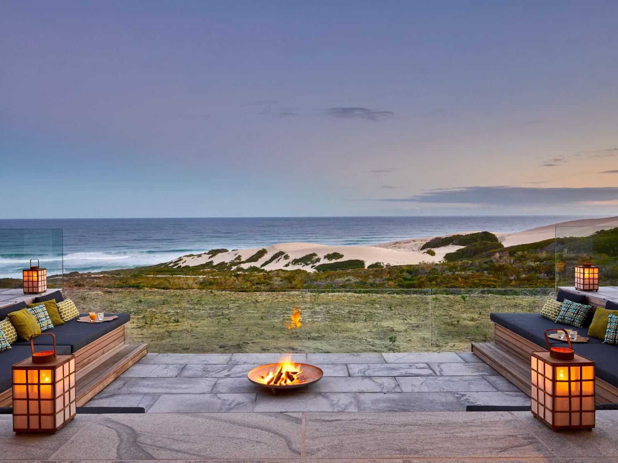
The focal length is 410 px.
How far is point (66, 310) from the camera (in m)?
5.37
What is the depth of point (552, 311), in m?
5.27
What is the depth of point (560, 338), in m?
4.01
